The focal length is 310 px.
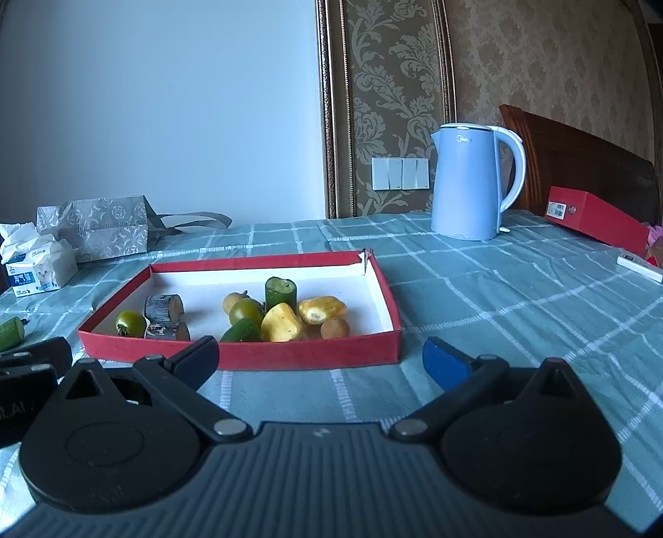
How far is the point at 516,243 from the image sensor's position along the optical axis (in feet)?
1.749

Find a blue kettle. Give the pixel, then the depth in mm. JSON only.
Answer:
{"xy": [473, 182], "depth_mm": 534}

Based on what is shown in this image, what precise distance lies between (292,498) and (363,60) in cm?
88.3

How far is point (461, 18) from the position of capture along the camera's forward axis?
2.352 feet

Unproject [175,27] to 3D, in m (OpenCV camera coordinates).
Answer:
(-0.412, -0.678, 0.618)

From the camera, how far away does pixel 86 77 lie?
23.99 inches

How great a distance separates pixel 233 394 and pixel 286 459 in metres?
0.196

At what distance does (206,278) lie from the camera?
407 millimetres

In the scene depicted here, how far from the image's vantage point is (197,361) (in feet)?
0.341

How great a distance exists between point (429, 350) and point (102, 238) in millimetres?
627

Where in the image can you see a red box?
(597,215)

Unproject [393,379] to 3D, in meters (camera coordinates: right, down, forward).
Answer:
(0.059, 0.093, 0.230)

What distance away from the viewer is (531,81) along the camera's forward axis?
2.730 feet

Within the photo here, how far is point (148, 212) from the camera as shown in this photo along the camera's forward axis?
1.826ft

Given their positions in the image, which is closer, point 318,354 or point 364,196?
point 318,354

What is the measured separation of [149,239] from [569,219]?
0.945 metres

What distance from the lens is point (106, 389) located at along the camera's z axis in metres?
0.061

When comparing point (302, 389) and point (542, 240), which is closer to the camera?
point (302, 389)

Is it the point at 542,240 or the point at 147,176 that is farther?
the point at 147,176
